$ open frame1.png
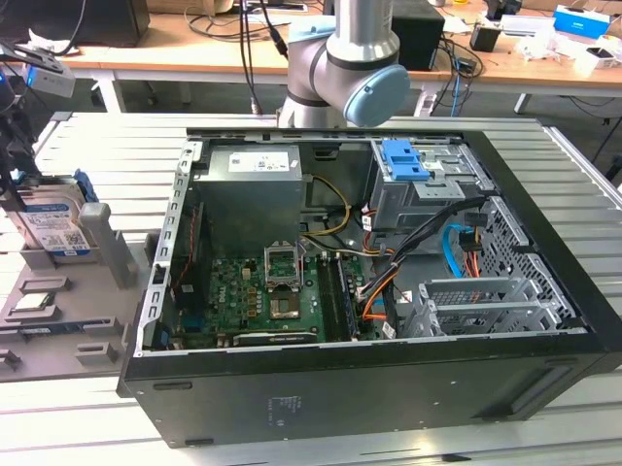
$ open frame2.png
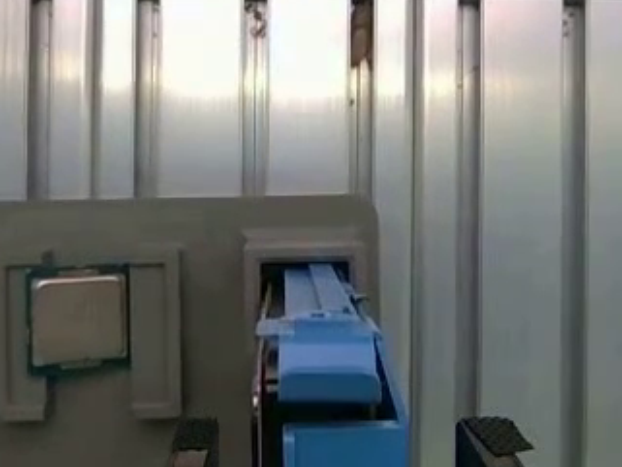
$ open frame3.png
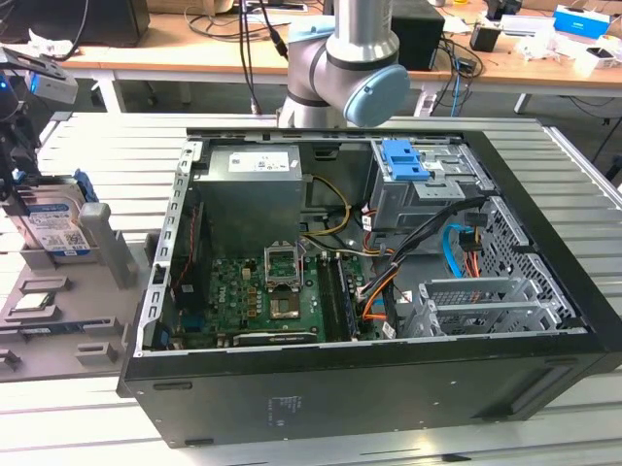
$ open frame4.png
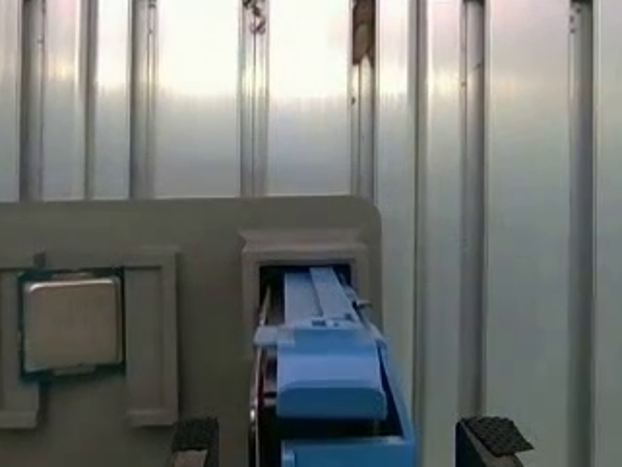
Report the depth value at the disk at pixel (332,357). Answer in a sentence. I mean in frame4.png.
The disk at pixel (332,357) sits about 124mm away.
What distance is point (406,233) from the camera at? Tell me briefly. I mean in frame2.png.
Maybe 289mm.
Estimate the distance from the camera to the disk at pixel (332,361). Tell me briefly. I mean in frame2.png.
128mm or so.
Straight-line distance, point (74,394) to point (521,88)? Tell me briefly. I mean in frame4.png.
193mm
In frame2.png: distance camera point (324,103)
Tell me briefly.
284mm or so.
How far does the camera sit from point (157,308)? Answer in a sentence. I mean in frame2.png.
It's 271mm away.
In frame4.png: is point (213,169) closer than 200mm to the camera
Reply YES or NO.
NO
